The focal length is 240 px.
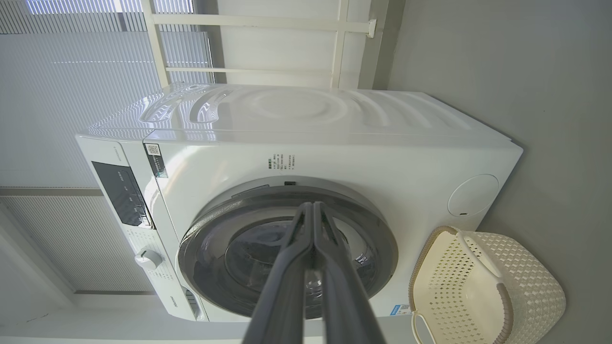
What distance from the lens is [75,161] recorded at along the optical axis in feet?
3.886

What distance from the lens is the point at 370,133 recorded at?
413 mm

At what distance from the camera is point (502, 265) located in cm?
34.9

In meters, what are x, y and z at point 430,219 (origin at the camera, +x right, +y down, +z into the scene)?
(0.251, 0.095, 0.472)

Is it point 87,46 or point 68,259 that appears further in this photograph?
point 68,259

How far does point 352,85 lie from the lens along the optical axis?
1.144m

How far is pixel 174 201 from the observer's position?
1.356ft

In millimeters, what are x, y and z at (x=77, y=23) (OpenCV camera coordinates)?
(-936, -610, 881)

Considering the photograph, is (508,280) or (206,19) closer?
(508,280)

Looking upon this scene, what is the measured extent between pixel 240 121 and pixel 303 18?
2.551 feet

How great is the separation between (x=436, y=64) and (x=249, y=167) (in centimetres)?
65.1

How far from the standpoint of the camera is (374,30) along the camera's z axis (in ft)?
3.143

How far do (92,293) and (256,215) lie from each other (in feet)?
7.709

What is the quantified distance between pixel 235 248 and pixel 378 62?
899 mm

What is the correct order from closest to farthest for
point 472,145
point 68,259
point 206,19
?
point 472,145, point 206,19, point 68,259

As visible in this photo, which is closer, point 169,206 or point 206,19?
point 169,206

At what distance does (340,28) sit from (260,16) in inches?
13.29

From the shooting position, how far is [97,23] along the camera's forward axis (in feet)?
2.913

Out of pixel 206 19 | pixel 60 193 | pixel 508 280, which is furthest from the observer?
pixel 60 193

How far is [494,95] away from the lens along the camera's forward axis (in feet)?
1.587

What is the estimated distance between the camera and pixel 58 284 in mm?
1631

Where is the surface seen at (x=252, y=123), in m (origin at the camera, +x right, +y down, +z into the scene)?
(-0.099, -0.089, 0.428)

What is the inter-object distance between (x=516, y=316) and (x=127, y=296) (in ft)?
8.148
